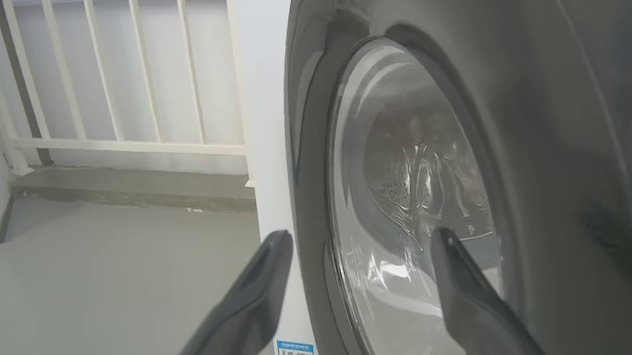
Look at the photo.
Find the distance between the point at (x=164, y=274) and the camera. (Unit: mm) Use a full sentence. Relative to the camera, the point at (x=164, y=274) sits at a depth of 1056 millimeters.
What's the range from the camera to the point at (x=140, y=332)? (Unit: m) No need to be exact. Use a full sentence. Relative to the camera, the point at (x=140, y=332) sits at a depth of 0.86 meters.
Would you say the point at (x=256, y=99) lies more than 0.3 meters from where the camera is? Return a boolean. True
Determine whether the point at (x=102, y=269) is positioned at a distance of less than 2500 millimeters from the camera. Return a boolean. True
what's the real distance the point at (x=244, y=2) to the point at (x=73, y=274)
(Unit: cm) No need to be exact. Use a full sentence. The vector from the point at (x=244, y=2) to the point at (x=73, y=274) has a length of 103 centimeters.
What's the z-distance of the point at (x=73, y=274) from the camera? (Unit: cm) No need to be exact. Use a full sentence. The distance between the lens and the point at (x=73, y=274) is 110 centimeters.
